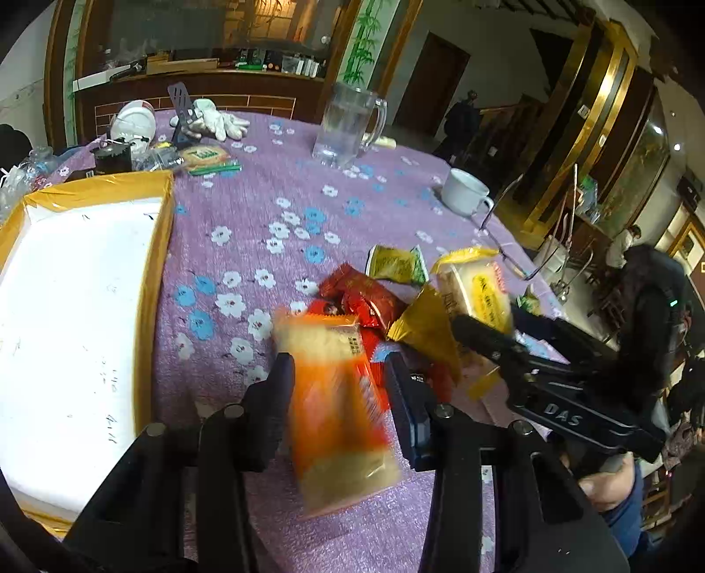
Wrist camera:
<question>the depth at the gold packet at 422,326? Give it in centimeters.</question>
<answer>22 cm.</answer>
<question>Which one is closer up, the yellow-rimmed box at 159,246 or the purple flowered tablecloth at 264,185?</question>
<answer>The yellow-rimmed box.</answer>
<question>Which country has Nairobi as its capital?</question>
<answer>Kenya</answer>
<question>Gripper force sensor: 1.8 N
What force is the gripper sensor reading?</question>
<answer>The gripper force sensor reads 1.8 N.</answer>
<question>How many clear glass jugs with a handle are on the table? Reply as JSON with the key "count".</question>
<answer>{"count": 1}</answer>
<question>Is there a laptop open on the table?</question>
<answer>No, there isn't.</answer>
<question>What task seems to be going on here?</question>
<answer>Picking up packaged snacks</answer>
